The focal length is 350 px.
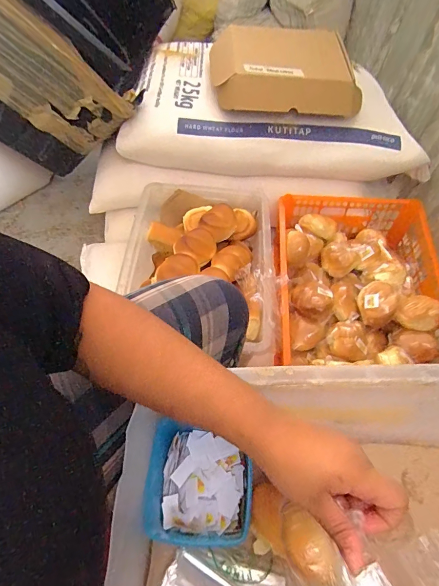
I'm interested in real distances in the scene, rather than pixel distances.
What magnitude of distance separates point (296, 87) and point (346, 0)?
0.846 m

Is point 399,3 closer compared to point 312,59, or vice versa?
point 312,59

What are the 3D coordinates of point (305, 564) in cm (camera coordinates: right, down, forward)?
(6.4, 20.1, 25.9)

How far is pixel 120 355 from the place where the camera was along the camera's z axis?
0.274 m

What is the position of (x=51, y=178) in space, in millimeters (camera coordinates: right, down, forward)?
(-516, -351, 1070)

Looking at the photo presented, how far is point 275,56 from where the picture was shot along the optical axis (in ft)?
2.604

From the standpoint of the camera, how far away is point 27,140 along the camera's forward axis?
810 millimetres

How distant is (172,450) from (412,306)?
505 millimetres

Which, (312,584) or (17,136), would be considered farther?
(17,136)

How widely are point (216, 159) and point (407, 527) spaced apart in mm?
742

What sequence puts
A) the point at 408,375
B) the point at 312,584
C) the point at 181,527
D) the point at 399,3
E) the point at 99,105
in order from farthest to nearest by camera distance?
the point at 399,3 > the point at 99,105 > the point at 181,527 > the point at 408,375 > the point at 312,584

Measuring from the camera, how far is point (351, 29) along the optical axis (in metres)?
1.261

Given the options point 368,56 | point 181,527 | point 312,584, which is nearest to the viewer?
point 312,584

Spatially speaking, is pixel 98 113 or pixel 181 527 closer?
pixel 181 527

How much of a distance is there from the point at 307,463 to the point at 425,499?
29.8 cm

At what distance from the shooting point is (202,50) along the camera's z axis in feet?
2.970

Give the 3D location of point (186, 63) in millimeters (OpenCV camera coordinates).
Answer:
(-82, -560, 852)

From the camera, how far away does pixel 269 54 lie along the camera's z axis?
31.11 inches

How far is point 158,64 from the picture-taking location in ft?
2.766

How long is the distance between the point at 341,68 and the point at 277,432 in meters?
0.893

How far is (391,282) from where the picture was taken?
69.9 centimetres

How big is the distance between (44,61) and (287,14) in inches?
42.46

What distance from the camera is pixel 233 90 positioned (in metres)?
0.754
